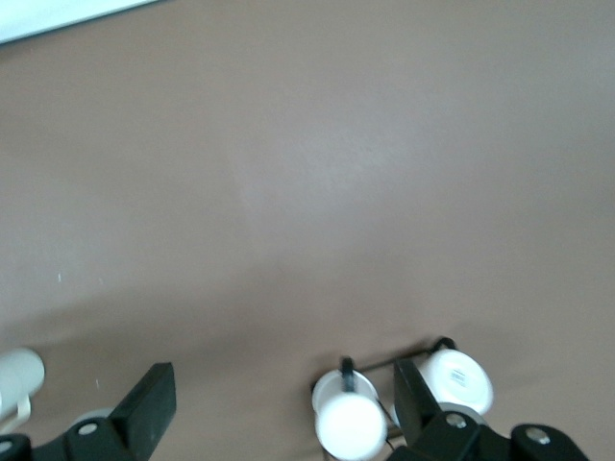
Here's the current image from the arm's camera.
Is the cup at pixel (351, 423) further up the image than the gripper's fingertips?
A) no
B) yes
A
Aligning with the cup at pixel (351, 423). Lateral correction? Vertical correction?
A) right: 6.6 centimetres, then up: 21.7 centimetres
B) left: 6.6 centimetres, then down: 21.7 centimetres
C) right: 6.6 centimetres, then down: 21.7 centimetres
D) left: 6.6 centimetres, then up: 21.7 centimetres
C
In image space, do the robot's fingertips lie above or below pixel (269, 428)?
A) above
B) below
A
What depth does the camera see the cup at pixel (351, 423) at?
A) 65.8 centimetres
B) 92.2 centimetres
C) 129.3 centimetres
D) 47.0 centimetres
D
